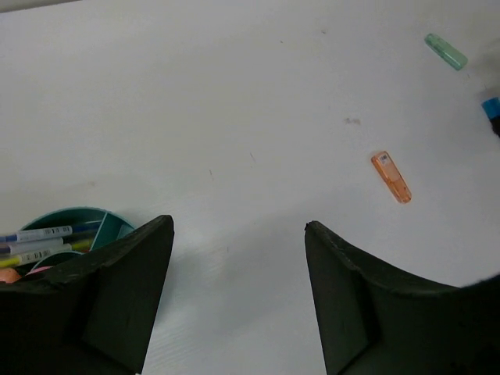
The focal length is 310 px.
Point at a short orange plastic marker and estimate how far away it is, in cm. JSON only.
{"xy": [383, 162], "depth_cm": 46.0}
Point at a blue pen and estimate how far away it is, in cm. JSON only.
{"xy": [23, 236], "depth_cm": 26.6}
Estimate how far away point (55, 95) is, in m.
0.411
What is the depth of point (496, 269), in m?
0.463
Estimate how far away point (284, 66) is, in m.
0.486
